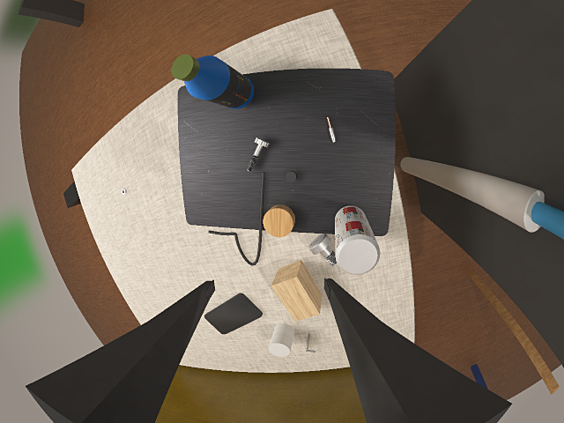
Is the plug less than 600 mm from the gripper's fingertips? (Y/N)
Y

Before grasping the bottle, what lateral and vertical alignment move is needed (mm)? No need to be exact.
73 mm to the left, 187 mm up

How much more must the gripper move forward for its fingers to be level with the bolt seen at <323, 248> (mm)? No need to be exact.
about 218 mm

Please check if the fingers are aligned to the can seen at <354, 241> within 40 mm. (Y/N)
N

